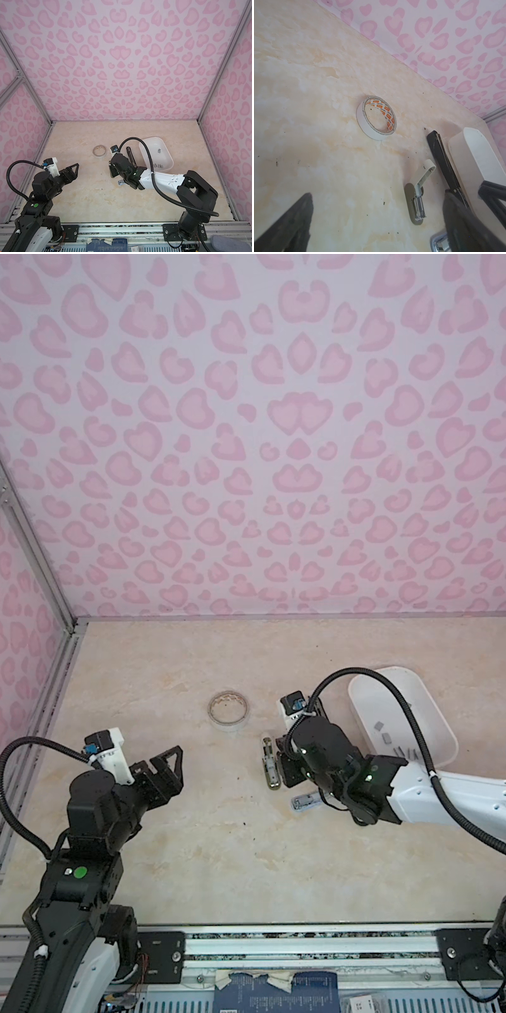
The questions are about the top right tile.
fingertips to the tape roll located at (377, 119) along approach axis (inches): 9.9
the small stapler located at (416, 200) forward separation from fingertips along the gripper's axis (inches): 5.0
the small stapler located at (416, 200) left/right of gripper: right
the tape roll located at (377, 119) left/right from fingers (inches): 0.2 to the right
